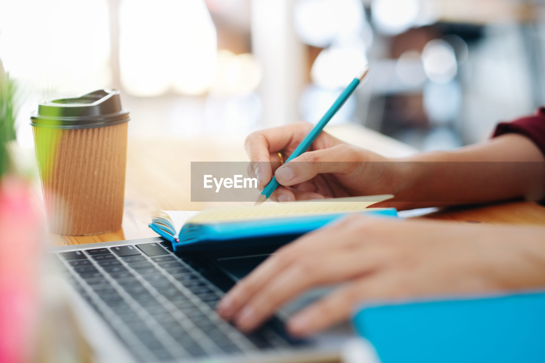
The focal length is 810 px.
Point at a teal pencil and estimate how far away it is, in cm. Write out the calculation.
Position in the image: (315, 131)
Edges: (255, 204), (368, 66)
Size in pixels = √((368 − 255)² + (204 − 66)²) = 178 px
Real size ≈ 15.7 cm
Distance from the camera = focal length × real size / size in pixels = 810 × 15.7 / 178 = 71.4 cm
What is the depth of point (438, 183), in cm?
75.8
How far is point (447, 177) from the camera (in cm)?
76.3
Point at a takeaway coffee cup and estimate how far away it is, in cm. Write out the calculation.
Position in the image: (81, 161)
Edges: (81, 95), (84, 234)
Size in pixels = √((84 − 81)² + (234 − 95)²) = 139 px
Real size ≈ 11.1 cm
Distance from the camera = focal length × real size / size in pixels = 810 × 11.1 / 139 = 64.7 cm
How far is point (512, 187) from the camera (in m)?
0.77
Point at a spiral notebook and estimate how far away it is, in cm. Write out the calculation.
Position in the image: (258, 223)
Edges: (153, 229), (395, 210)
Size in pixels = √((395 − 153)² + (229 − 210)²) = 243 px
Real size ≈ 16.8 cm
Distance from the camera = focal length × real size / size in pixels = 810 × 16.8 / 243 = 56.0 cm
